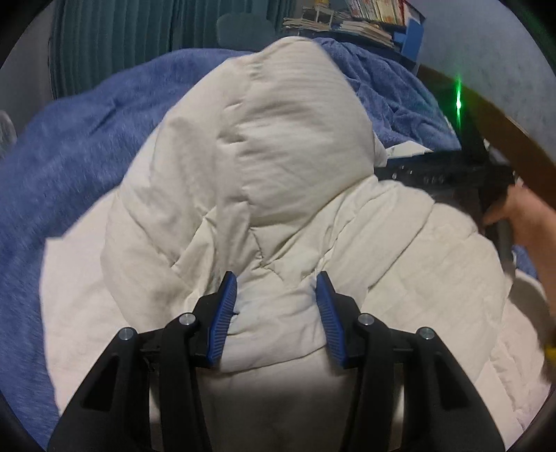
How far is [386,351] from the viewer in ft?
0.179

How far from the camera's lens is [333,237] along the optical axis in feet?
0.420

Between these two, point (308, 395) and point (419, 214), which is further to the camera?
point (419, 214)

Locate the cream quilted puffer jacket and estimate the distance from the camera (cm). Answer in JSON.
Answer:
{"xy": [278, 181], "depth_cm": 11.6}

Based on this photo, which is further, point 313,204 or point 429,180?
point 429,180

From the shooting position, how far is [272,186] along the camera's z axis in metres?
0.115

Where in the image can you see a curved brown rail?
[503, 128]

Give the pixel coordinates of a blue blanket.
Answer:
(87,138)

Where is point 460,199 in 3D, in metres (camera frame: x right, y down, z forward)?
(0.174, -0.027, 0.146)

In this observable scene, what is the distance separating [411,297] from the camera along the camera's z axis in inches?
4.01

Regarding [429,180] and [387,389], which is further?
[429,180]

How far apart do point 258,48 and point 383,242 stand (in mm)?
1268

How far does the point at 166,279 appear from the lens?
0.317ft

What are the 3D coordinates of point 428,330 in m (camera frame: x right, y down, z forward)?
(0.059, 0.040, 0.061)

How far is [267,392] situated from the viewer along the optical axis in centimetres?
7.3

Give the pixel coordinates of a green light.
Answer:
(458, 102)

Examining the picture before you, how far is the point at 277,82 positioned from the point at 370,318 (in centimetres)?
13.9

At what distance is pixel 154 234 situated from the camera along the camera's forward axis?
0.330ft

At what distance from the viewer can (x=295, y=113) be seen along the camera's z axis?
0.119 metres

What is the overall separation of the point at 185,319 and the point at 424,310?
0.396ft

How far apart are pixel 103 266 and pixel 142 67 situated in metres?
0.577
